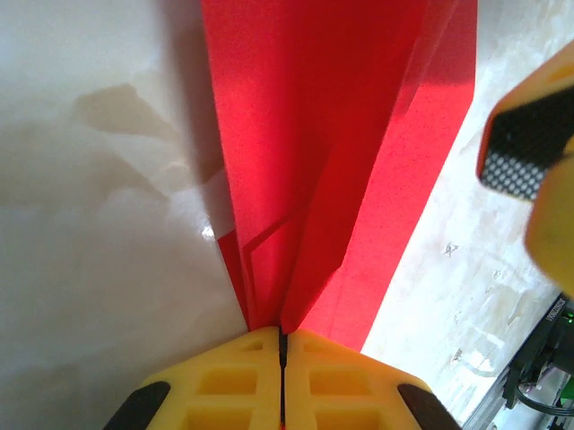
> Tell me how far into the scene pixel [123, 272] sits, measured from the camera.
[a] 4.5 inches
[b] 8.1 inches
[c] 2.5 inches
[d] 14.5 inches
c
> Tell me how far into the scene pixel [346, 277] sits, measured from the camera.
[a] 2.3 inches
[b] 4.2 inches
b
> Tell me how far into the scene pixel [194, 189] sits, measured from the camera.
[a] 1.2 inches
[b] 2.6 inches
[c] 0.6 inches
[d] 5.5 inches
b
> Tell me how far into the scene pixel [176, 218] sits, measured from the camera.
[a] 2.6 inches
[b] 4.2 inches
a
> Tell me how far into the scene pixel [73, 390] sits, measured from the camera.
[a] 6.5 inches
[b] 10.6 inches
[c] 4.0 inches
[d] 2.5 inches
d
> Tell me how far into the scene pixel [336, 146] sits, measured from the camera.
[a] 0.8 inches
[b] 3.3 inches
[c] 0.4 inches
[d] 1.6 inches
b
